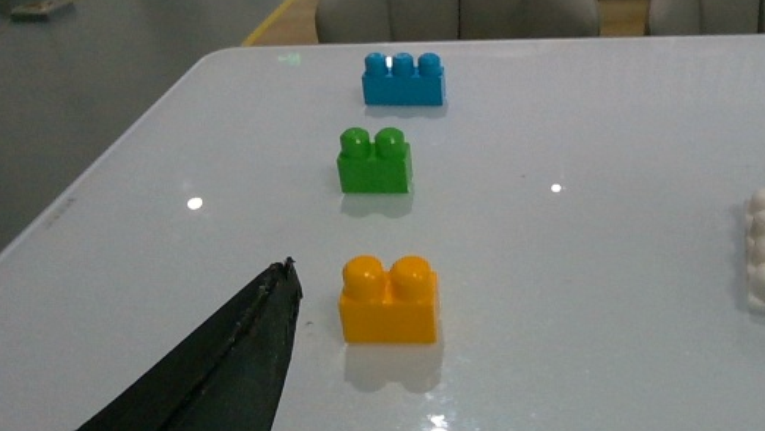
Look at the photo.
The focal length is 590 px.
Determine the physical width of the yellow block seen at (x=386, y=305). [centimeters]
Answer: 6.4 centimeters
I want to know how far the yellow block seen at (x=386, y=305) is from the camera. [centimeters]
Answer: 38.1 centimeters
